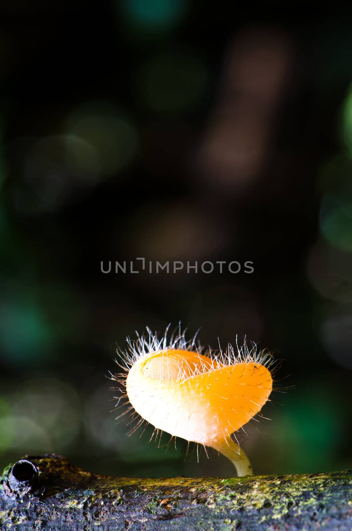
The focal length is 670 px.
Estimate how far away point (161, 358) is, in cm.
10.2
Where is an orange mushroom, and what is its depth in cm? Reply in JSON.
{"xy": [197, 390], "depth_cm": 8.9}
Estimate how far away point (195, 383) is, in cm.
8.9
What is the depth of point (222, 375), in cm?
8.9
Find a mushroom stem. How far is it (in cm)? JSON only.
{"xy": [234, 455], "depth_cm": 9.8}
